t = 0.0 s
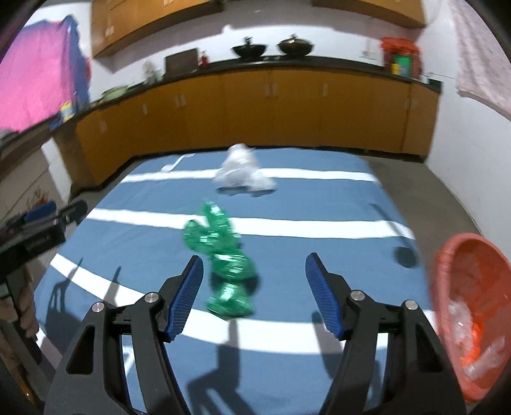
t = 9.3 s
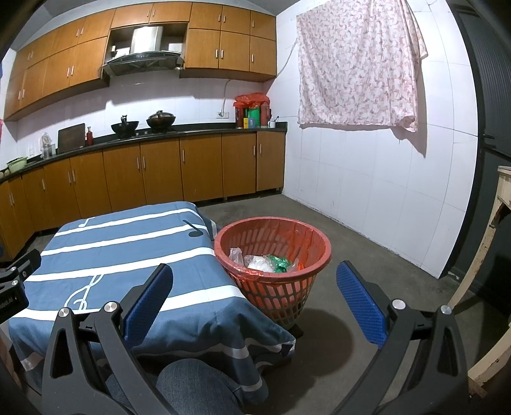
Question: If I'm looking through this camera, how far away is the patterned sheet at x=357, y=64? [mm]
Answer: About 1035 mm.

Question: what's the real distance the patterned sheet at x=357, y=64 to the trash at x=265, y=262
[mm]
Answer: About 1544 mm.

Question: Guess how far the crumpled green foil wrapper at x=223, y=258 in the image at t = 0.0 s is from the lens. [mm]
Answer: About 166 mm.

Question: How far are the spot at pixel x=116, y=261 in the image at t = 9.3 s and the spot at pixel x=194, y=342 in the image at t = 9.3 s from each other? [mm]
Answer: About 264 mm.

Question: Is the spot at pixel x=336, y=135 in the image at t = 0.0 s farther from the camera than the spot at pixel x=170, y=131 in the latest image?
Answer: No.

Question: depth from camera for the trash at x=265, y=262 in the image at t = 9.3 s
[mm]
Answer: About 439 mm.

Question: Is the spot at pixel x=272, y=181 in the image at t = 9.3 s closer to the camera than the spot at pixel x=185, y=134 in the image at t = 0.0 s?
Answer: No.

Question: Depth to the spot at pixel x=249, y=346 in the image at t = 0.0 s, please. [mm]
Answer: About 132 mm.

